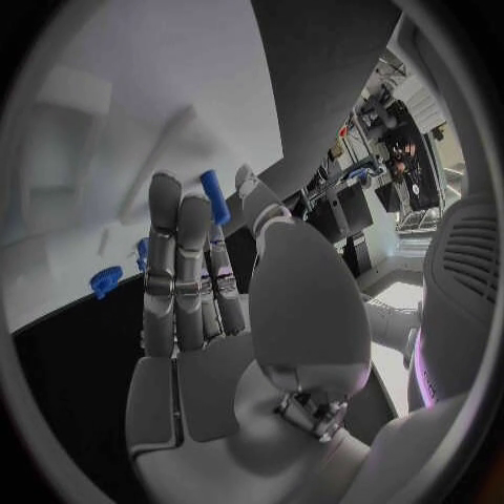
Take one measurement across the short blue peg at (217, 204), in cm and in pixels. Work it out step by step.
Real size ≈ 4.6 cm
Edge pixels: (206, 172), (224, 224)
Size in pixels = sqrt((224 - 206)^2 + (224 - 172)^2) = 55 px
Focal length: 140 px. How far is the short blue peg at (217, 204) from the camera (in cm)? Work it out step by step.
Distance from the camera = focal length * real size / size in pixels = 140 * 4.6 / 55 = 11.7 cm
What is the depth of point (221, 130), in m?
0.09
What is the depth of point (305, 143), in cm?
18.5
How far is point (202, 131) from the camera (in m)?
0.08
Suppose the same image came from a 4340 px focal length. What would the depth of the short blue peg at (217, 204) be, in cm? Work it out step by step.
Distance from the camera = focal length * real size / size in pixels = 4340 * 4.6 / 55 = 363.0 cm
